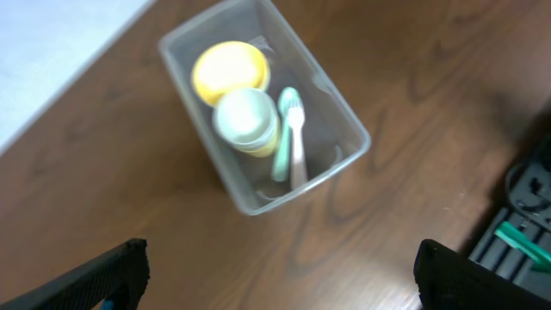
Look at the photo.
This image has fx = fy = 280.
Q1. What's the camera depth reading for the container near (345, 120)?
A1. 37.1 cm.

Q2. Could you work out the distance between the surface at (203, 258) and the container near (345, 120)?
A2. Just about 29.5 cm.

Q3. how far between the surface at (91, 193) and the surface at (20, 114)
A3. Around 22.8 cm.

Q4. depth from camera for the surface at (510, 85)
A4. Its depth is about 44.1 cm.

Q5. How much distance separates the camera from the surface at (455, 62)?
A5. It's about 46.6 cm away.

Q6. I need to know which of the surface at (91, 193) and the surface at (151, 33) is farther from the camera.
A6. It's the surface at (151, 33).

